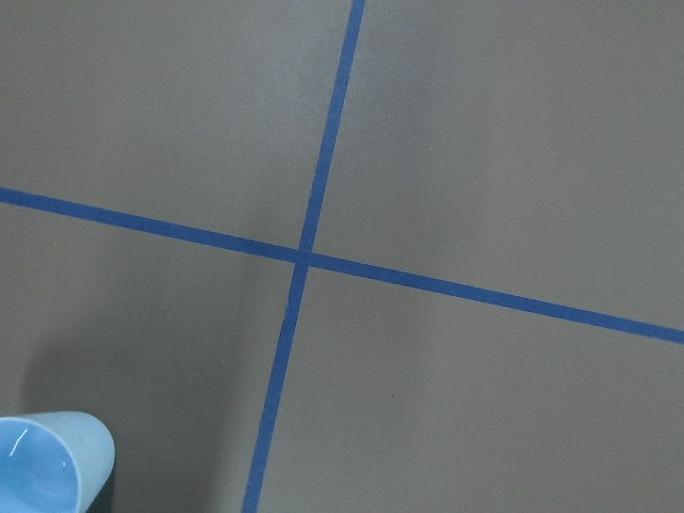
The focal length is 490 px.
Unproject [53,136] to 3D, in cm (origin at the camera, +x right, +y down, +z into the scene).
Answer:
(-20.7, -8.5, 35.4)

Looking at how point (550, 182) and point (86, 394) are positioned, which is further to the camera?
point (550, 182)

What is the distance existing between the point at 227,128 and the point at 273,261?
106mm

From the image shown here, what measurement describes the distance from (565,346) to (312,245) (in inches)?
8.21

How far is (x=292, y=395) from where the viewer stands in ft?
1.15

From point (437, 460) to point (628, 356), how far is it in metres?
0.17

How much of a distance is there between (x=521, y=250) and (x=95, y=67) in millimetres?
349

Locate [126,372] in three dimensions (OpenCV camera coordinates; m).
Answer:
(-0.148, 0.081, 0.339)

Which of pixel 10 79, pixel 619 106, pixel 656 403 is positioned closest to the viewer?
pixel 10 79

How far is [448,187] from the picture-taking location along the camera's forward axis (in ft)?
1.26

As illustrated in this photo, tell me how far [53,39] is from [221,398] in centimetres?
29.1

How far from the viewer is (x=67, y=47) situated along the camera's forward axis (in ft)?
1.19

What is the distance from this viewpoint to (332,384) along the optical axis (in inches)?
13.92

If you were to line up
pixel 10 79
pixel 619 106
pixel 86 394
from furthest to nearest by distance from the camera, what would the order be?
pixel 619 106 → pixel 10 79 → pixel 86 394

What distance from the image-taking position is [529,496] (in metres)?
0.36

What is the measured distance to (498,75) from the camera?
1.316 ft

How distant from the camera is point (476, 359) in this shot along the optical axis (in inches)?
14.48

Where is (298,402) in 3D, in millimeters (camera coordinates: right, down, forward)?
(-31, 105, 349)

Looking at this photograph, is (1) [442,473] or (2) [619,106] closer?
(1) [442,473]

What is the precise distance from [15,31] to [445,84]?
1.071 feet

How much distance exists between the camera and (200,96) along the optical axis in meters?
0.37

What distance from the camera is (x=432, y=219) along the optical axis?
37.8 cm
